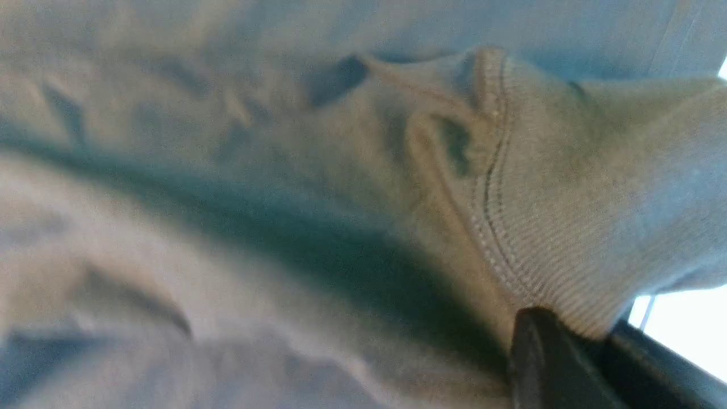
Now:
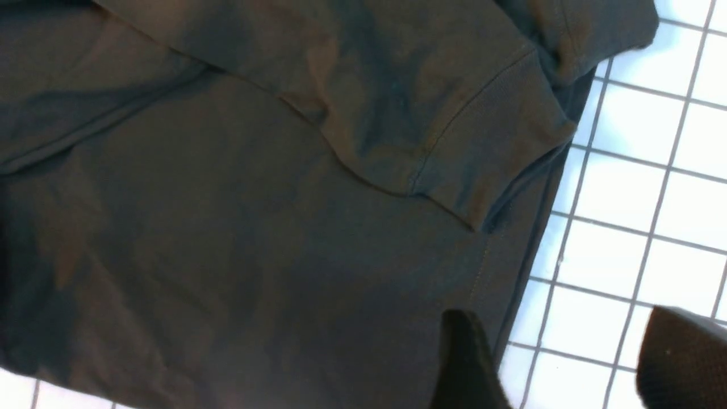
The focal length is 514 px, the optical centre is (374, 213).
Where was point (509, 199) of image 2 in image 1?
out of view
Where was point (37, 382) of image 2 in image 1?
out of view
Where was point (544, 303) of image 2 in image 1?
out of view
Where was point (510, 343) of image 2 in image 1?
out of view
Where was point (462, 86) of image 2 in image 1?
out of view
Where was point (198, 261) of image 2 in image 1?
out of view
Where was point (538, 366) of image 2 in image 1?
out of view
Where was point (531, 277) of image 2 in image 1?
out of view
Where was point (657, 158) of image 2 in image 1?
out of view
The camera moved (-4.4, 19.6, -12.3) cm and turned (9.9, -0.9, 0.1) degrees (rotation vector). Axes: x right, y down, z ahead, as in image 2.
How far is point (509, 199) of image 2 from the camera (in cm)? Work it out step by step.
In image 1: out of view, so can't triangulate
Depth by eye ~ 29.7 cm
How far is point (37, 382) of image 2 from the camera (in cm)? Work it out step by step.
In image 1: out of view, so can't triangulate
Depth by eye ~ 31.4 cm
